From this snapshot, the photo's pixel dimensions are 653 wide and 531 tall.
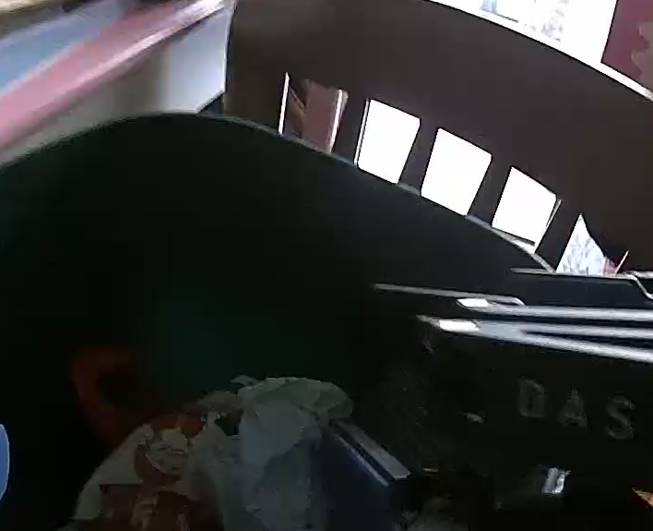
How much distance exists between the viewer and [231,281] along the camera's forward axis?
0.340m

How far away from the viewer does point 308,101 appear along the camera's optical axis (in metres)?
0.489

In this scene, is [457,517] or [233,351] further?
[233,351]

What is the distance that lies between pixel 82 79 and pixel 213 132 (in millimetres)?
83

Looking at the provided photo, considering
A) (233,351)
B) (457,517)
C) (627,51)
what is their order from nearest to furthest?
(457,517)
(233,351)
(627,51)

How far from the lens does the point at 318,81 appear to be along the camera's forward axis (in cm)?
45.9

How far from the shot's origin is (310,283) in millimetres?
326

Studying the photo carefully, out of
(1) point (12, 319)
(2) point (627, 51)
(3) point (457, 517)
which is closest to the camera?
(3) point (457, 517)

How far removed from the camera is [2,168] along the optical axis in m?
0.243

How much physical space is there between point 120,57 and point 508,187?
0.252 metres

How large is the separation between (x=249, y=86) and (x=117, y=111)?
0.373ft

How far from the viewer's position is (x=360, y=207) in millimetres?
306

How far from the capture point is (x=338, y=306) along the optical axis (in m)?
0.322

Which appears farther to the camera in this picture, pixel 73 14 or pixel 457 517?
pixel 73 14

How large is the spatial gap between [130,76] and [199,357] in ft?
0.579

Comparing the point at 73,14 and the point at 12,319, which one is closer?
the point at 12,319

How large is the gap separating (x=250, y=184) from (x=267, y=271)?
0.043 metres

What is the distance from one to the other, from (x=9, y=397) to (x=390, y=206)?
7.55 inches

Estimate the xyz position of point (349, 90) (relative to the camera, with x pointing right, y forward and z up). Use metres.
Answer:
(0.018, 0.451, 0.116)

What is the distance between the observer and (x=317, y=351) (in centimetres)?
33.1

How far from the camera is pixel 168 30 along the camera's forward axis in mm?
411

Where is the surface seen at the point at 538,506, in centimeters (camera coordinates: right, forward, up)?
(3.2, 9.2, -3.4)

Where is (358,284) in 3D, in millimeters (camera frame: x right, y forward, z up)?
(15, 316, -9)
